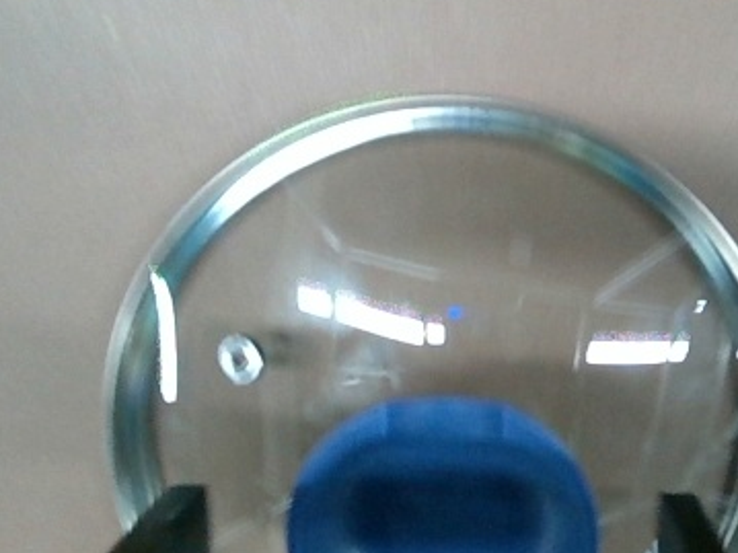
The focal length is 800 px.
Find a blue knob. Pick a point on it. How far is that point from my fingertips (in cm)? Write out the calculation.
Where the fingertips would meet: at (433, 542), depth ≈ 16.4 cm
Blue knob: at (436, 531), depth ≈ 15.8 cm
Ahead = object depth - fingertip depth = 15.8 - 16.4 = -0.6 cm
Right of the fingertips ≈ 0.1 cm
Down from the fingertips ≈ -0.5 cm
Distance = √(ahead² + right² + down²) = √((-0.6)² + 0.1² + (-0.5)²) = 0.8 cm
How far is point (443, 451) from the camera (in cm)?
15.4
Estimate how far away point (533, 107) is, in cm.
19.4
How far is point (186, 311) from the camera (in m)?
0.200
